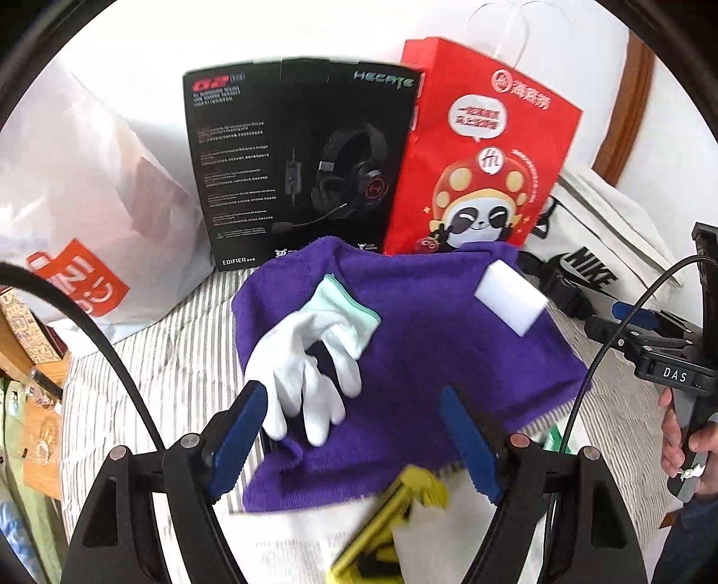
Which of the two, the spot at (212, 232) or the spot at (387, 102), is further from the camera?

the spot at (212, 232)

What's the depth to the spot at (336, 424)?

0.214 m

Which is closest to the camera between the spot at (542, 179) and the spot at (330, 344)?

the spot at (330, 344)

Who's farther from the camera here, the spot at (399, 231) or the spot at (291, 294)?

the spot at (399, 231)

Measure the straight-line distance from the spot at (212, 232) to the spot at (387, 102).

0.219 m

